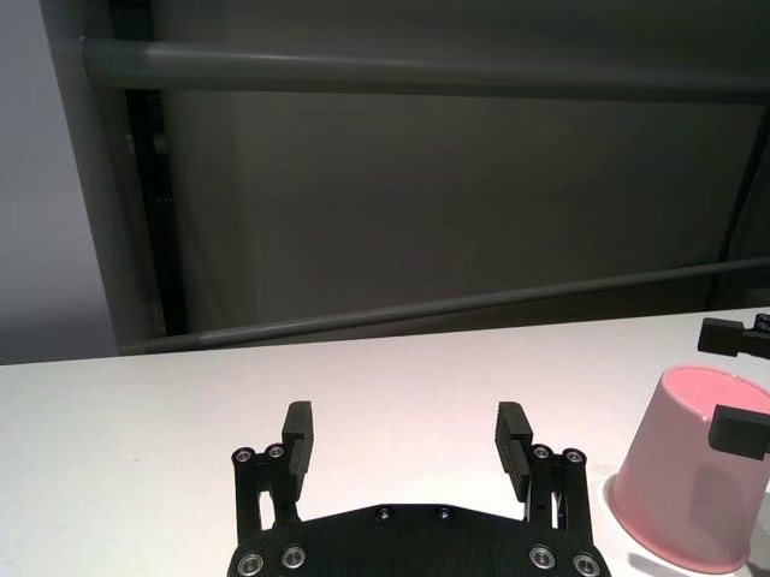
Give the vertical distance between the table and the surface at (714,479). 54 millimetres
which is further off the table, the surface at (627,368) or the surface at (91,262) the surface at (91,262)
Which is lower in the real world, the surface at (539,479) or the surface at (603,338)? the surface at (603,338)
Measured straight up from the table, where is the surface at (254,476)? 109 millimetres
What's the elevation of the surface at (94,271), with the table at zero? 55 millimetres
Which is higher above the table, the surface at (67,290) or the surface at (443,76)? the surface at (443,76)
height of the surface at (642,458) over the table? 44 millimetres
